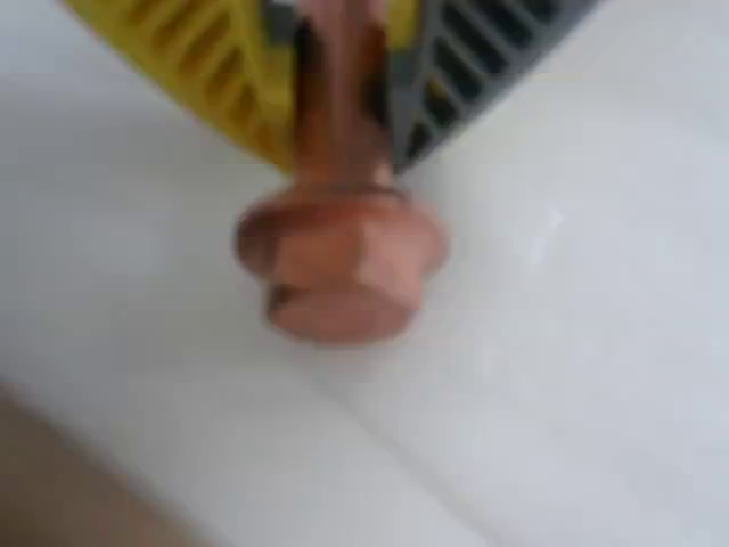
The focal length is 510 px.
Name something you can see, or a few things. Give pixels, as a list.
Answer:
- bolt (340, 268)

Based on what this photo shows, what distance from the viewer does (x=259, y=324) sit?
5.02 inches
